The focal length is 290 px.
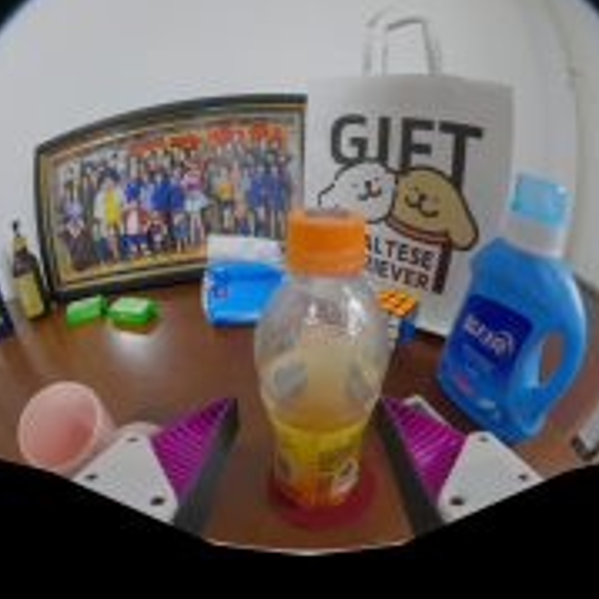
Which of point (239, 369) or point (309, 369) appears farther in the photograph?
point (239, 369)

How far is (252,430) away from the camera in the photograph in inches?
10.43

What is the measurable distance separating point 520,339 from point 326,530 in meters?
0.223

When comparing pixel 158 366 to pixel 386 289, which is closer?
pixel 158 366

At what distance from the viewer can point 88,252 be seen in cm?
47.4

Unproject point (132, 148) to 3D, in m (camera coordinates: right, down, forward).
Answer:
(-0.325, -0.284, 0.436)

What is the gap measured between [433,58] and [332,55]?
1.270ft

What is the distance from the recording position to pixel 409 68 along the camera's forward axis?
539 mm

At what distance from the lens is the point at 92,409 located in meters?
0.178

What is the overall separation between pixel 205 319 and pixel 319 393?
0.358 m

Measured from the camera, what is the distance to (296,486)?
0.172 m

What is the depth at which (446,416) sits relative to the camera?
0.267 metres

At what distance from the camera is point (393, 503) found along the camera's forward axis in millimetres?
189

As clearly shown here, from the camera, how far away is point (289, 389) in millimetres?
112

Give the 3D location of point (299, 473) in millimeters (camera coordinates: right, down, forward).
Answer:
(-1, 107, 156)

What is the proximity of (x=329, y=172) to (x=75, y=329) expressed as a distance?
1.661 feet

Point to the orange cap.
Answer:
(326,242)

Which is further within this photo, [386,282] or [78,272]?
[78,272]
